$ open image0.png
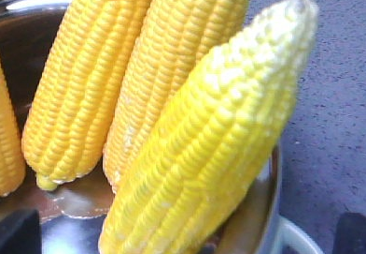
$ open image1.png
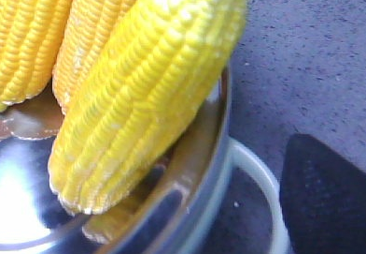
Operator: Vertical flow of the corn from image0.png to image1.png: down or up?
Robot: up
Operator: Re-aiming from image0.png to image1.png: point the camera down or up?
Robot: down
